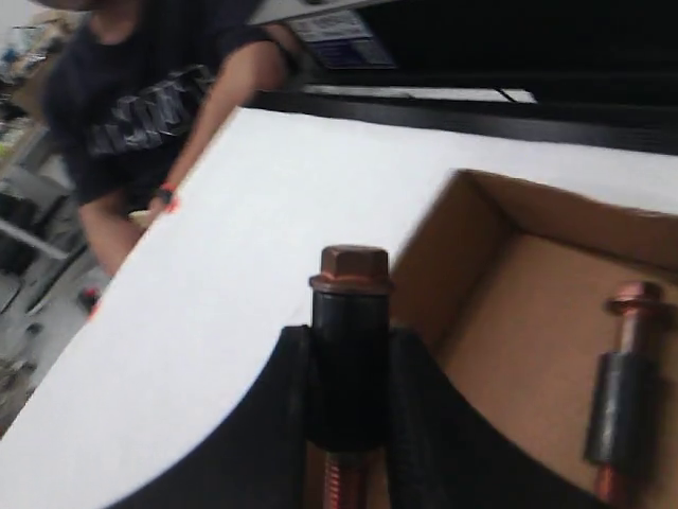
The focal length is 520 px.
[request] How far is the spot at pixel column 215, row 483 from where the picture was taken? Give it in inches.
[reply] It's roughly 2.5 in from the lens.
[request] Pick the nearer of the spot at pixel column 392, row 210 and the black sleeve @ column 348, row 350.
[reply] The black sleeve @ column 348, row 350 is nearer the lens.
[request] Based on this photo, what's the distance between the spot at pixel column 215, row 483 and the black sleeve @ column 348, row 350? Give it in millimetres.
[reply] About 45 mm apart.
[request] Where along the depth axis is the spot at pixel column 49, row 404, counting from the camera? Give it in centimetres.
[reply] Looks like 57.0 cm.
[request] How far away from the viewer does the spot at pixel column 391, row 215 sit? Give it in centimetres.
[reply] Around 35.3 cm.
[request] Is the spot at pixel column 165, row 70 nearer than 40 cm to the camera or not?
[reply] no
